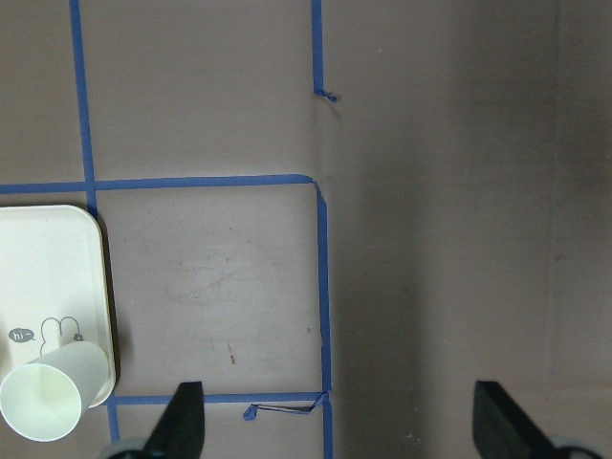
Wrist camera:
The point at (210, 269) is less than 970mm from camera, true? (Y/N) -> Y
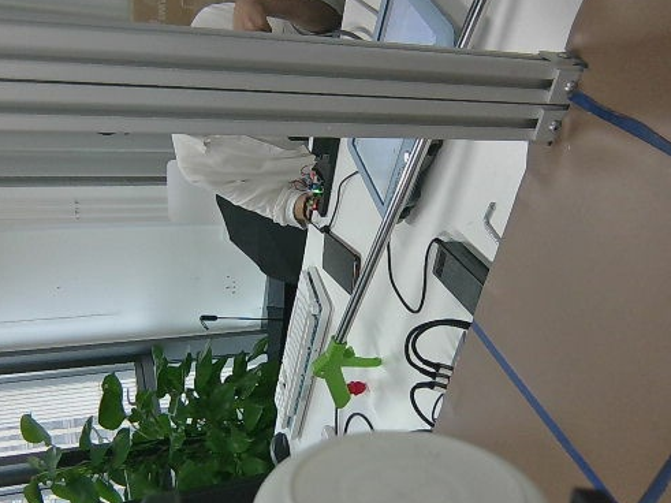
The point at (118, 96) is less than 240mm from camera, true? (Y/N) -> N
